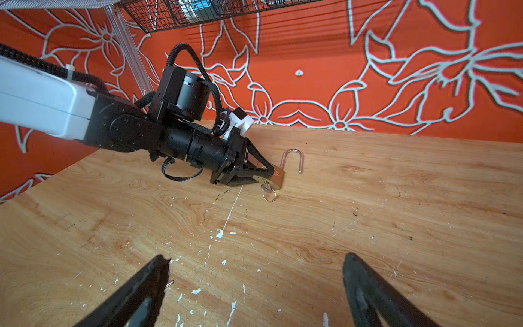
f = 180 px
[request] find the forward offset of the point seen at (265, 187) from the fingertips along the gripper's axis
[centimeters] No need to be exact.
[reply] 23
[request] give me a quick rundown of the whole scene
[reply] A white and black robot arm reaches in from the left over a light wooden tabletop, with its gripper down at a small lock. The table has some white marks and scuffs on it. Behind it is a red-orange wall with white floral line art, and part of a wire rack shows at the top.
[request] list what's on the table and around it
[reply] robot arm with gripper, open padlock, wooden table, wire rack
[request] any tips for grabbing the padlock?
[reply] Grip it by the solid body rather than the thin raised shackle, and don't squeeze too hard.
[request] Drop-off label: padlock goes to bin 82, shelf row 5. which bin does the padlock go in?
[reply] bin 82
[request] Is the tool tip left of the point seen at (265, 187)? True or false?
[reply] True.
